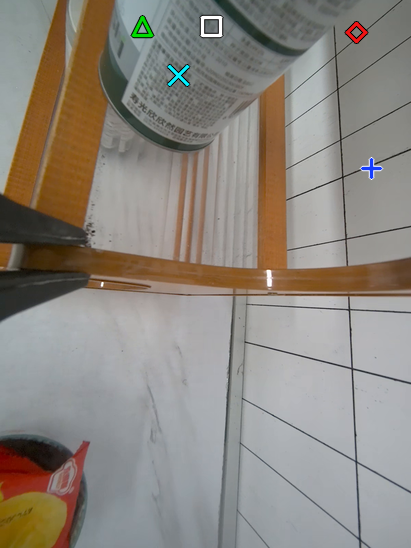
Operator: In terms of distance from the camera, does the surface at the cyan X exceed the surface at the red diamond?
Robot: No
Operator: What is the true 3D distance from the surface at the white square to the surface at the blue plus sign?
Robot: It comes to 27.0 cm.
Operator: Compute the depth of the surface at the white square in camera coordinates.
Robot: About 6.6 cm from the camera.
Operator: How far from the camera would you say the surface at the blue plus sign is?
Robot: 26.2 cm.
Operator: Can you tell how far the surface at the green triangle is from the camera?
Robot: It's about 7.5 cm away.
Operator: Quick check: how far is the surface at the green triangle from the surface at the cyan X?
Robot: 1.8 cm
